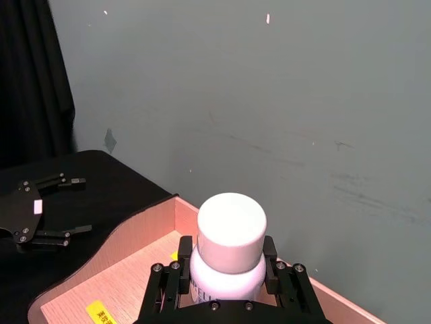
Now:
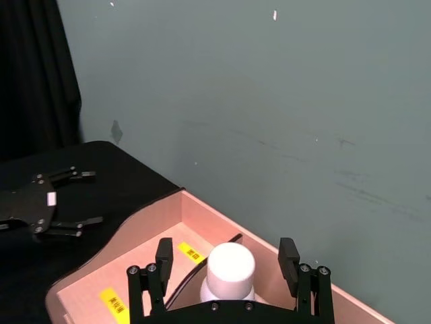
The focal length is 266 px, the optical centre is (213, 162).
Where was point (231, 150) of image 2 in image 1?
[226, 156]
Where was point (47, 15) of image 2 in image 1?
[40, 24]
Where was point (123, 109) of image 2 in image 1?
[116, 117]
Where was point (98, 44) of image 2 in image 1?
[91, 52]
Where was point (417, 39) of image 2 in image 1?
[412, 38]
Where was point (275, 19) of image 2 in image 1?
[268, 22]
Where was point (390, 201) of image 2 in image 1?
[390, 205]
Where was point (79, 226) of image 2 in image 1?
[66, 235]
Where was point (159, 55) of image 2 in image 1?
[152, 61]
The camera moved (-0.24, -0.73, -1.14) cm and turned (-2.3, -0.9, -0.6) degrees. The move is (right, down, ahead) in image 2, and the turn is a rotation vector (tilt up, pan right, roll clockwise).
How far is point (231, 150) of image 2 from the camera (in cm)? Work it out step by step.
Same point in image 1: (226, 156)
Lens distortion: small
Without the rotation = (226, 156) rotated by (2.3, 0.9, 0.6) degrees = (230, 145)
Disparity in y = 145 - 150 = -5 px, too small to triangulate
Depth ≈ 48.7 cm
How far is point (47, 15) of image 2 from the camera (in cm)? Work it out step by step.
Same point in image 1: (40, 24)
Lens distortion: small
Without the rotation = (40, 24) rotated by (2.3, 0.9, 0.6) degrees = (44, 10)
Disparity in y = 10 - 15 = -5 px, too small to triangulate
Depth ≈ 76.5 cm
